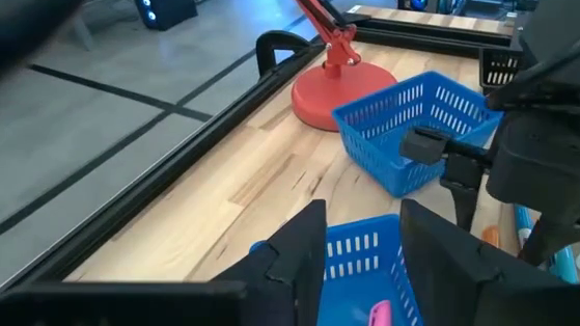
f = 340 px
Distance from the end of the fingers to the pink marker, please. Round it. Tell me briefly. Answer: I estimate 16 cm.
